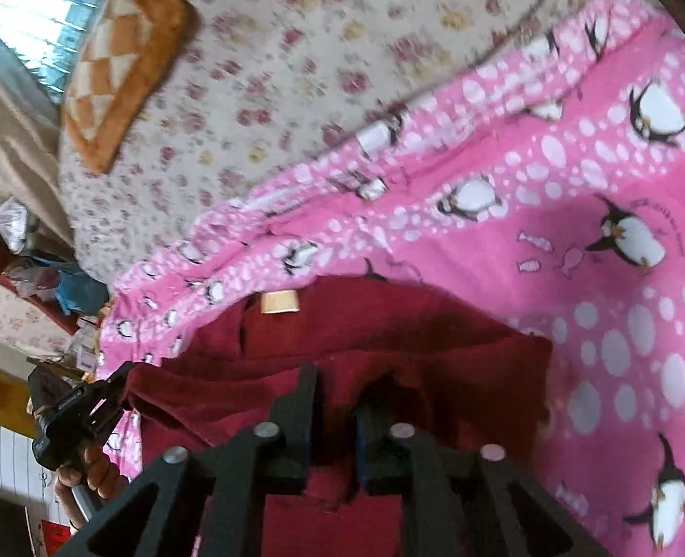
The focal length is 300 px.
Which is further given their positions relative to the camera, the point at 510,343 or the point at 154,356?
the point at 154,356

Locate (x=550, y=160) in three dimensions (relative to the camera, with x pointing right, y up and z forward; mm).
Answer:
(150, 87, 161)

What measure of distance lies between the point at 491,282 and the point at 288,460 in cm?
14.4

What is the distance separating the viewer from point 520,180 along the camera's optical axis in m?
0.179

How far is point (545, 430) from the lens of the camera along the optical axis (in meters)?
0.095

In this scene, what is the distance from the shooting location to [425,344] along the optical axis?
0.505 ft

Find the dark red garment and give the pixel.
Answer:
[390, 344]

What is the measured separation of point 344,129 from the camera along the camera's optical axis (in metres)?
0.259

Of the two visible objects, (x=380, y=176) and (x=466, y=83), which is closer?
(x=466, y=83)

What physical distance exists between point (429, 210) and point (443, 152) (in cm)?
5.7

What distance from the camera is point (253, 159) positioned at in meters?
0.317

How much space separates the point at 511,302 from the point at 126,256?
75.9 centimetres

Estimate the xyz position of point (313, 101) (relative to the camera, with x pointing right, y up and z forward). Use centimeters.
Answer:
(-2.7, 18.1, 26.3)

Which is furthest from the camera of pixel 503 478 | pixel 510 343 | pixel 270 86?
pixel 270 86

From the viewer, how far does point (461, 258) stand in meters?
0.182

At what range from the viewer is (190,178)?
377 mm

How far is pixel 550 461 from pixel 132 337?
753mm

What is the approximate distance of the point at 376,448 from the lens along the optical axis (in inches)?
2.72
